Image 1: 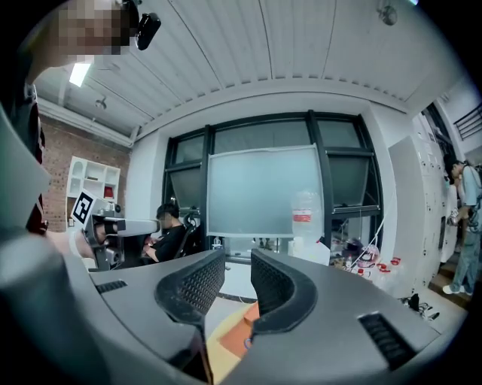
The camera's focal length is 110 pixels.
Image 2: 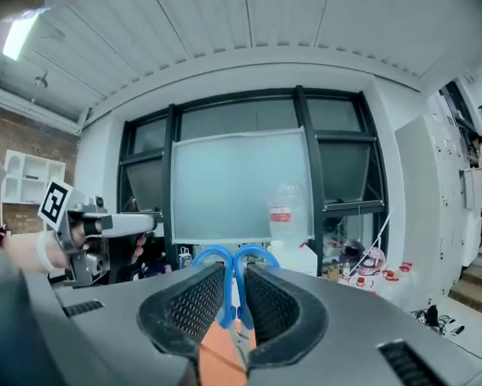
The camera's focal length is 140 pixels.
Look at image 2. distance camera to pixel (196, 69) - 1.27 m
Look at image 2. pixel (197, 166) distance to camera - 1.61 m
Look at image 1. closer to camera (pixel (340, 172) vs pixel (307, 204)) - pixel (307, 204)
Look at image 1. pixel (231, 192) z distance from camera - 1.63 m
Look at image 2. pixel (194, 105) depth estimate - 1.67 m
